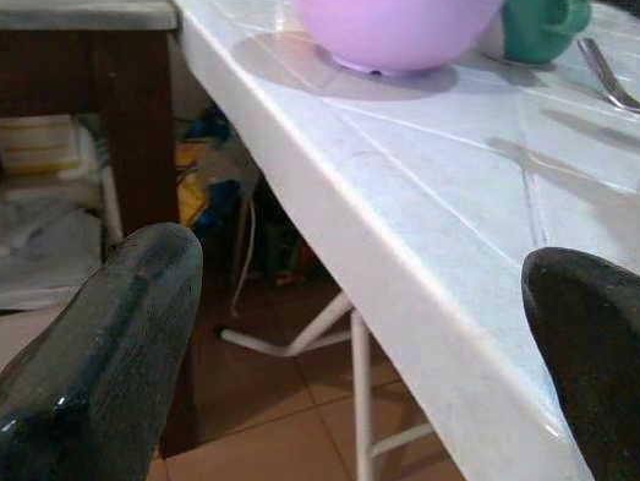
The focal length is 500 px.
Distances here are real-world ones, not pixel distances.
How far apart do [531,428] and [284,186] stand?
16.0 cm

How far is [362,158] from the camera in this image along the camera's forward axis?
21.1 centimetres

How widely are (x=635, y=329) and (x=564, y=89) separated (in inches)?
12.20

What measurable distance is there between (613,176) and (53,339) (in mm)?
238

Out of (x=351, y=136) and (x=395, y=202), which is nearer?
(x=395, y=202)

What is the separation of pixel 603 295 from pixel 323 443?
874 millimetres

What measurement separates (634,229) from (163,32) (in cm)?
37.6

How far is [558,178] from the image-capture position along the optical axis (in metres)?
0.22

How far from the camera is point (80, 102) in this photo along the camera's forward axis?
1.420ft

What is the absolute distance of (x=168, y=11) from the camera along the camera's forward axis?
0.40 metres

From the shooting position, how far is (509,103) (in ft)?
0.96

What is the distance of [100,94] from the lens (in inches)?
16.84

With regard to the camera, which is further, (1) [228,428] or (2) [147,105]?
(1) [228,428]

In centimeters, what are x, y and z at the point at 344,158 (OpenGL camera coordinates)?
(1.0, 3.5, -21.0)

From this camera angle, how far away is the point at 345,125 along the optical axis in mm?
239

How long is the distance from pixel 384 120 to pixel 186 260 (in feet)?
0.59

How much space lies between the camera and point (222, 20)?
382mm

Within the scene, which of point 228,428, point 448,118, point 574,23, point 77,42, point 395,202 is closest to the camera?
point 395,202

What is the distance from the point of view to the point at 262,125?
26.3 cm

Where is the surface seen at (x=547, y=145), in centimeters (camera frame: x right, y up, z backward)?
(11.5, 4.8, -24.7)

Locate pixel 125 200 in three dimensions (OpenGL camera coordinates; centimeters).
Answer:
(-19.5, 4.1, -50.0)

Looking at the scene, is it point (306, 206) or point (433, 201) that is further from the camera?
point (306, 206)

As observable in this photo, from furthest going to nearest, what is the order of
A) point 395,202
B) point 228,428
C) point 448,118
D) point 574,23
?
point 228,428, point 574,23, point 448,118, point 395,202
